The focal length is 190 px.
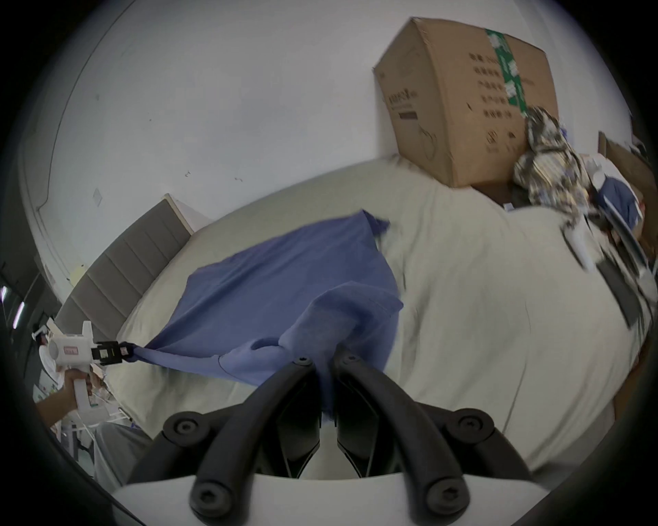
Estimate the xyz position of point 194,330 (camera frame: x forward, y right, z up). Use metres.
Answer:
(0.333, -0.284, -0.141)

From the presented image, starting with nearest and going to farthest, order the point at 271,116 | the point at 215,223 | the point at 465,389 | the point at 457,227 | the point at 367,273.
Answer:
the point at 465,389
the point at 367,273
the point at 457,227
the point at 271,116
the point at 215,223

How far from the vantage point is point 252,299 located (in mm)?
349

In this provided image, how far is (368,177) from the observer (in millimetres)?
703

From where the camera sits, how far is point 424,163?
0.599m

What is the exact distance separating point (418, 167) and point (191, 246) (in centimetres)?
122.5

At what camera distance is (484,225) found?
304 mm

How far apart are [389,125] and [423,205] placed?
0.708 meters

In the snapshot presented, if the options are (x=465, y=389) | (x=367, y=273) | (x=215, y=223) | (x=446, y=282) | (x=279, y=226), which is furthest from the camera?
(x=215, y=223)

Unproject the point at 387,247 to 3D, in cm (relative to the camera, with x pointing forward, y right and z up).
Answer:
(35.7, 11.0, 3.1)

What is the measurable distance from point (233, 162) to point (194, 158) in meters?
0.298

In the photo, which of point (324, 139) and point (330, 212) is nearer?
point (330, 212)

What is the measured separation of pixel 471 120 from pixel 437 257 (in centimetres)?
39.7

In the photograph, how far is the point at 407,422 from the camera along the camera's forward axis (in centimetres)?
4.4

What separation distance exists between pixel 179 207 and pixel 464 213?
1646 mm

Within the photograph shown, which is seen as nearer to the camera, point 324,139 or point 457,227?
point 457,227

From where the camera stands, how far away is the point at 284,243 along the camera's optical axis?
47.3 cm

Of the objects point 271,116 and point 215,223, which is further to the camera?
point 215,223

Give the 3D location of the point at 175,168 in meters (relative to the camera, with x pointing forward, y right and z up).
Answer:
(0.944, -1.041, 0.644)

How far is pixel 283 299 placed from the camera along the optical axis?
1.049 feet

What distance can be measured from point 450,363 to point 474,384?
39mm

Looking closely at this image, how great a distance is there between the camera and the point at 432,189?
47.6cm

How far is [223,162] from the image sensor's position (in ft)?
3.134
